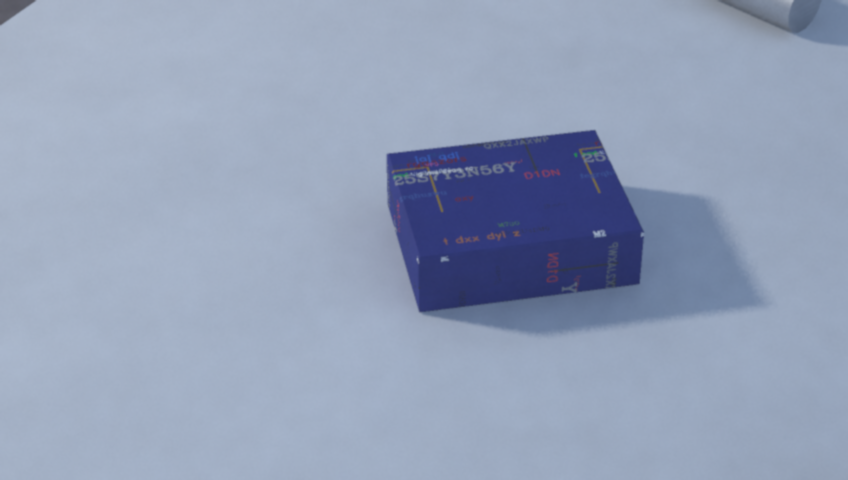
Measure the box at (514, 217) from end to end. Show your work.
Physical span ~ 9.2 cm
Edge pixels: (396, 233), (630, 203)
Span in pixels = sqrt((630 - 396)**2 + (233 - 203)**2) = 236 px
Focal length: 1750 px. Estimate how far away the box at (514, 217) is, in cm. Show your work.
Depth = focal length * physical span / span in pixels = 1750 * 9.2 / 236 = 68.2 cm
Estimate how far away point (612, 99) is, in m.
0.78
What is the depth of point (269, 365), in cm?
64.0
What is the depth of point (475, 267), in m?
0.65
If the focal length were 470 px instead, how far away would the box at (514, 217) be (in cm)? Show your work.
Depth = focal length * physical span / span in pixels = 470 * 9.2 / 236 = 18.3 cm
